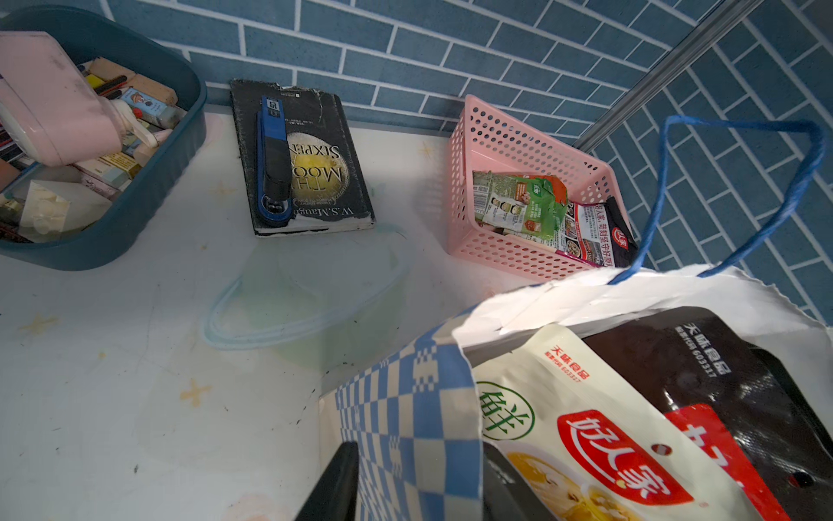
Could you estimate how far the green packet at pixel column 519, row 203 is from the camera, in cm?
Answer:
~47.7 cm
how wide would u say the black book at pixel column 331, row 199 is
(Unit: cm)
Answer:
~14.6 cm
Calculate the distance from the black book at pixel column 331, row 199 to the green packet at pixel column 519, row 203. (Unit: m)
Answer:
~0.299 m
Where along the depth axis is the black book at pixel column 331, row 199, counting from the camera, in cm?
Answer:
~37.6 cm
